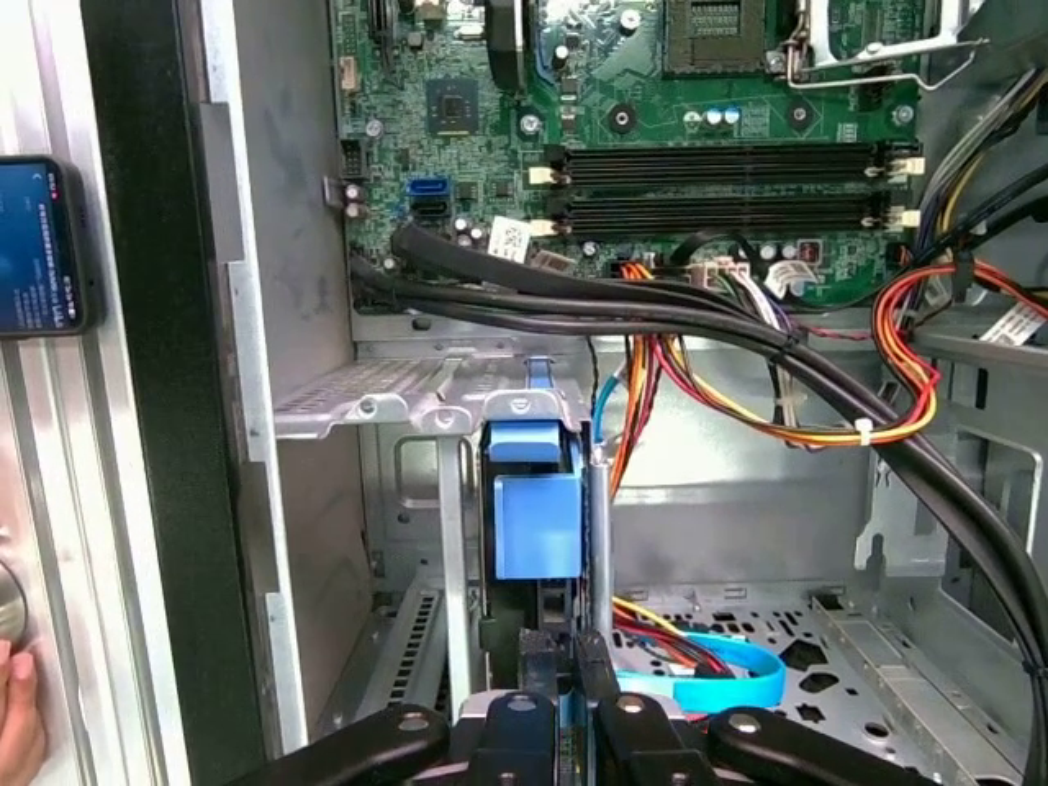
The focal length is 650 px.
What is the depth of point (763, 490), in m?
0.32
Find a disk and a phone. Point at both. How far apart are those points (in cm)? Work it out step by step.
Disk: pixel (539, 508), depth ≈ 15.7 cm
Phone: pixel (33, 246), depth ≈ 28.9 cm
Offset across the image ≈ 24.5 cm
Depth offset = 28.9 − 15.7 = 13.2 cm
Distance = √(offset across the image² + depth offset²) = √(24.5² + 13.2²) = 27.8 cm
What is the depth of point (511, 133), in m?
0.27
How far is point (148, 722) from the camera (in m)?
0.35
